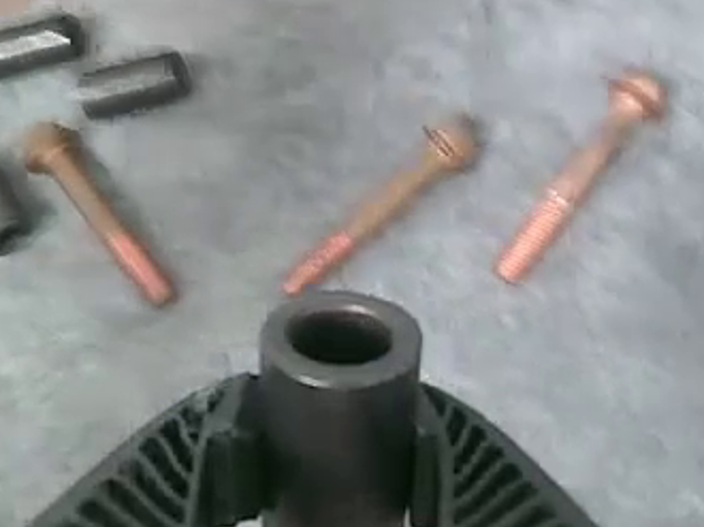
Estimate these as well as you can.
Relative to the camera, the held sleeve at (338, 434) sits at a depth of 11 centimeters.
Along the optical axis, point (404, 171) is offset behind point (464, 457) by 19 centimeters.
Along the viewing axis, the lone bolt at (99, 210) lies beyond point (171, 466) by 20 centimeters.
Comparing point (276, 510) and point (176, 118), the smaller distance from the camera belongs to point (276, 510).
